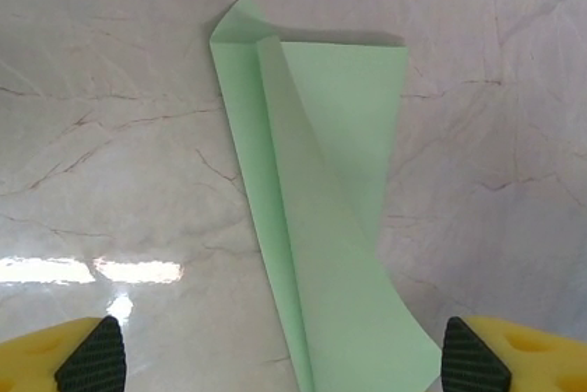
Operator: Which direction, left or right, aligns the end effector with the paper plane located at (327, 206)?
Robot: right
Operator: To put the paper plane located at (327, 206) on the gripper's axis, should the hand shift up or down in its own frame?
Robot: down
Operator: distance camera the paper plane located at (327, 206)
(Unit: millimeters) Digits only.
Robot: 172
